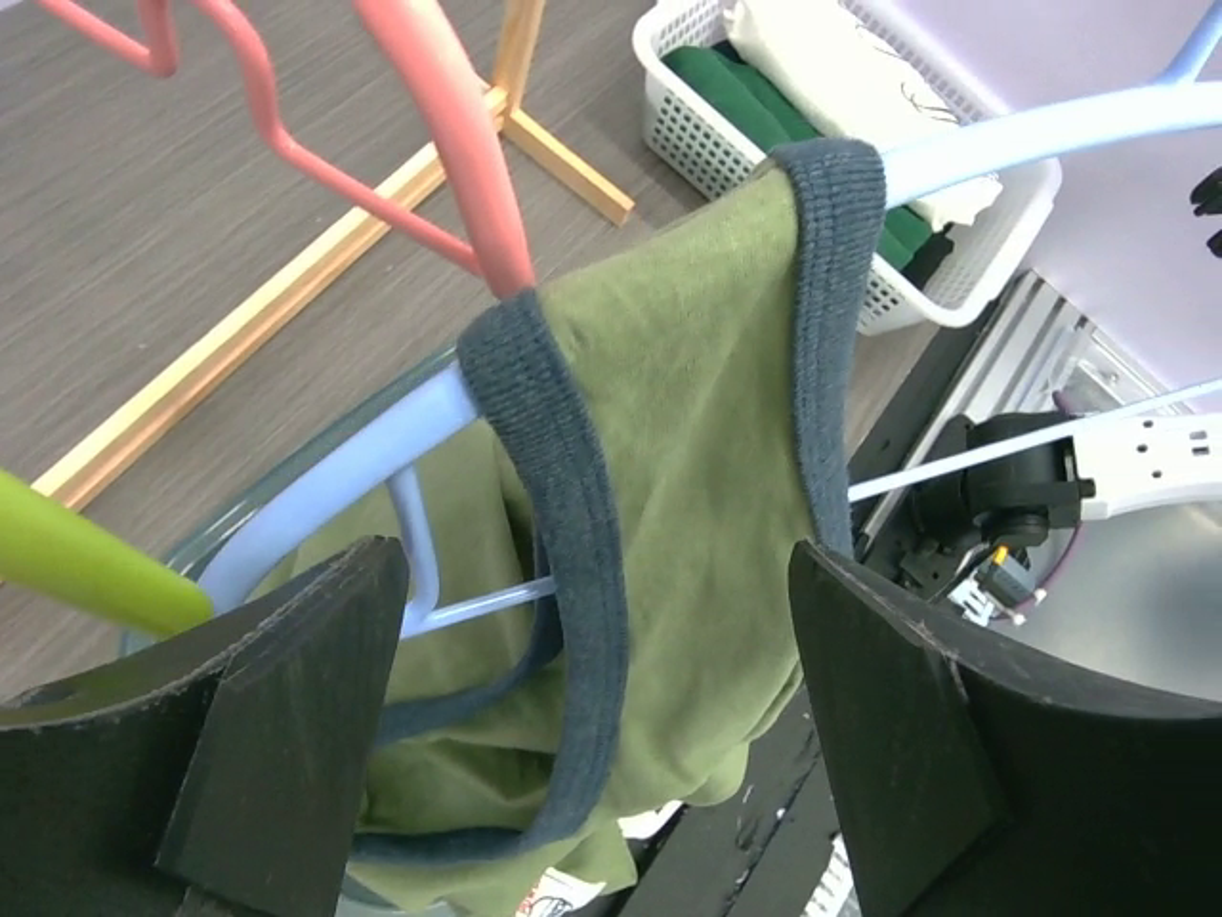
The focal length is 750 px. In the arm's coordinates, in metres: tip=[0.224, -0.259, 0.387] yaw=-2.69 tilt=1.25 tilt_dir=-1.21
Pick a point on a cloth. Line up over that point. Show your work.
Cloth: at (659, 392)
Going straight down, the gripper lands at: (595, 554)
Gap right in the image ≈ 0.006 m
Gap up in the image ≈ 0.026 m
Image right, in the arm's axes = (cos(yaw), sin(yaw)) = (cos(-2.69), sin(-2.69)) = (-0.900, -0.436)
Image up, in the arm's axes = (-sin(yaw), cos(yaw)) = (0.436, -0.900)
Move = gap right * image right + gap up * image up = 0.006 * (-0.900, -0.436) + 0.026 * (0.436, -0.900) = (0.006, -0.026) m
Target = tip + move = (0.224, -0.259) + (0.006, -0.026) = (0.230, -0.285) m
Distance to move = sqrt(0.006^2 + (-0.026)^2) = 0.027 m
Lined up to begin with (within 0.02 m)? 0.027 >= 0.02, so no
